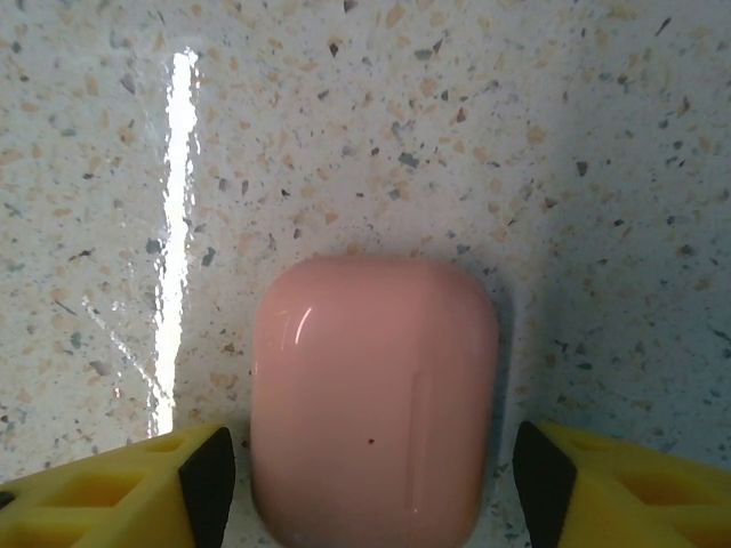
distance from camera to the surface at x=512, y=22 ... 0.085 meters.
distance from the pink charging case @ x=374, y=399 to the surface at x=484, y=74 ... 0.065 meters.
distance camera to the surface at x=675, y=312 ... 0.094 meters.
